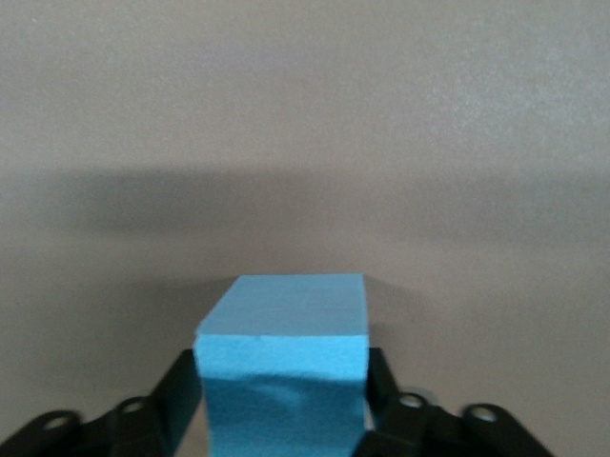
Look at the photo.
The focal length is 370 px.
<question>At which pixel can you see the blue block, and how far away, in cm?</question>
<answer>column 281, row 357, 12 cm</answer>
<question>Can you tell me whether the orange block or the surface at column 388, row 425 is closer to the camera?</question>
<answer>I don't see the orange block anywhere in the frame.</answer>
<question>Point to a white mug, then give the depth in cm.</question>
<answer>I can't see the white mug here.</answer>
